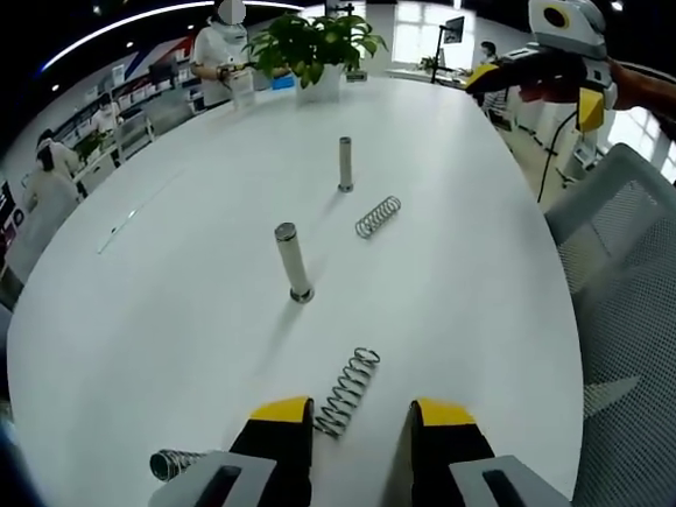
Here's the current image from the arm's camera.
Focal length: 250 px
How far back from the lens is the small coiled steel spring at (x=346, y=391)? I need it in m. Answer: 0.128 m
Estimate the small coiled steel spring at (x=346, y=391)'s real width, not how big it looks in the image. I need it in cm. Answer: 1.7 cm
